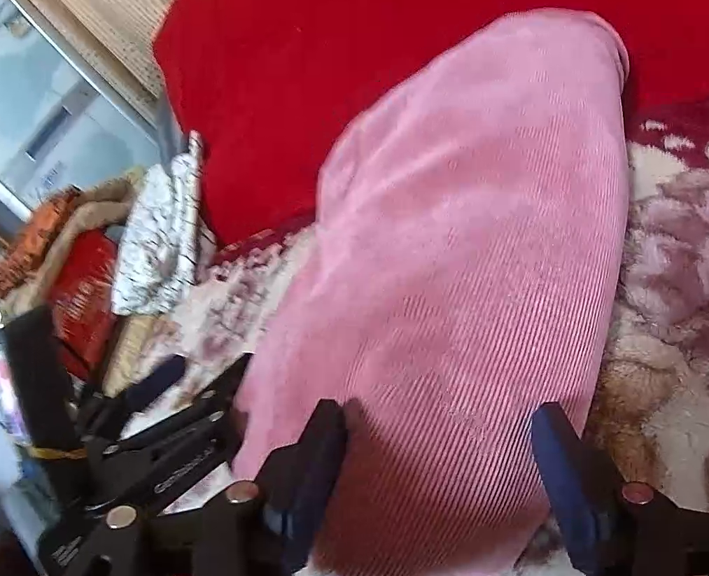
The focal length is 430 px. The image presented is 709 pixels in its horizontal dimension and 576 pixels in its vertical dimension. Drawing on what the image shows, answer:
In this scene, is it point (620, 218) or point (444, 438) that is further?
point (620, 218)

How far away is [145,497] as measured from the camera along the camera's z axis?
0.515ft

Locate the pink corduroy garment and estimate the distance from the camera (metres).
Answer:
(460, 250), 0.149 metres

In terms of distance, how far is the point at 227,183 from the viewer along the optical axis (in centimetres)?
69.5

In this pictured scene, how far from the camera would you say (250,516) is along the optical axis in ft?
0.242

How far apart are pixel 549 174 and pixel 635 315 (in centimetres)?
7.2

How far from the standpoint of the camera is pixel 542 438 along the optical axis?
9.7 centimetres

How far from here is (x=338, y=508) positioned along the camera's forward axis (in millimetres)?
110

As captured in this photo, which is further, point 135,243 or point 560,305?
point 135,243

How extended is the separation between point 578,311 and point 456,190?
7.0cm

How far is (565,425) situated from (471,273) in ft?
0.210

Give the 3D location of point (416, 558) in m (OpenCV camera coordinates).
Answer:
(0.015, 0.077, 0.104)

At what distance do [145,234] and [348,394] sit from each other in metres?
0.707

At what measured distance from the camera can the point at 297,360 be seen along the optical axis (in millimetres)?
156

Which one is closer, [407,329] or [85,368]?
[407,329]

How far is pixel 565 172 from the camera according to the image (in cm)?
16.2

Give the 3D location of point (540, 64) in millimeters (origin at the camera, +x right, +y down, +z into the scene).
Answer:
(100, -129, 203)

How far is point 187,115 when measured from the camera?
752mm
